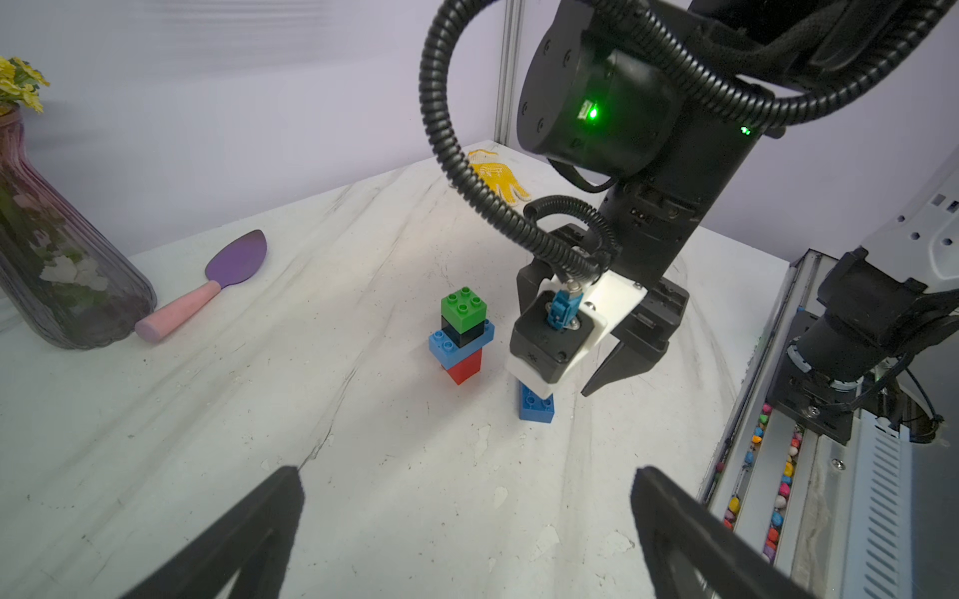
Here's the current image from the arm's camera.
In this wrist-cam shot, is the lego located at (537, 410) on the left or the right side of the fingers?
right
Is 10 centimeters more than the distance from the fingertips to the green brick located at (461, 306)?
No.
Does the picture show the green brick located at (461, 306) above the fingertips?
Yes.
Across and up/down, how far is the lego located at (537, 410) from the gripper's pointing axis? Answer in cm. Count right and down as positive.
6.4, 16.3
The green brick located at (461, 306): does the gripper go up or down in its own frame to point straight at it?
down
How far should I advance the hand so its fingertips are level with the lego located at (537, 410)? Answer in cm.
19.2
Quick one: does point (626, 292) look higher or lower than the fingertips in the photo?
Higher.
